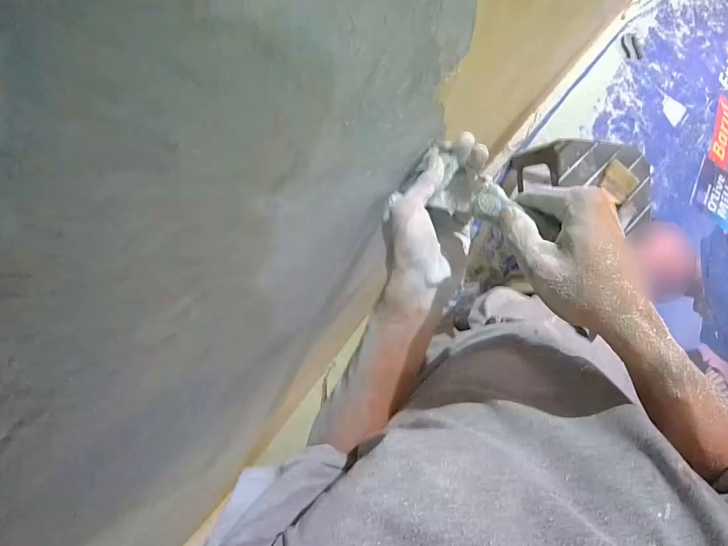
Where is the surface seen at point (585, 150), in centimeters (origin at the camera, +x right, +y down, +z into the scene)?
(52.5, -30.5, 82.5)

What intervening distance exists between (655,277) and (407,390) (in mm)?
1331

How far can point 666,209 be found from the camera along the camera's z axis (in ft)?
3.81

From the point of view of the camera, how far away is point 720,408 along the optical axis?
0.639 ft

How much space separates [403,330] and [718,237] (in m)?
1.57

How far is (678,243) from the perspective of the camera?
1165 millimetres

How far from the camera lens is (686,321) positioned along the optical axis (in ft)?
3.64

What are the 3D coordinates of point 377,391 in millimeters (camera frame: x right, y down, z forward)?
(10, 106, 349)

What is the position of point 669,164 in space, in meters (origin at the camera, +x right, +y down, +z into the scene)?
(1.136, -0.434, 1.143)

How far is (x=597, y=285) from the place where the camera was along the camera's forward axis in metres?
0.20

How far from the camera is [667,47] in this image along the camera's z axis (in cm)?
110.0

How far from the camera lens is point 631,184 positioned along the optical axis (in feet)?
2.58

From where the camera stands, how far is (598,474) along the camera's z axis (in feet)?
0.58

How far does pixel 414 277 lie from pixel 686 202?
145.8cm

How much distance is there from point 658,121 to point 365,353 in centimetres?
152.2

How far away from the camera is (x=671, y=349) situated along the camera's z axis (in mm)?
191
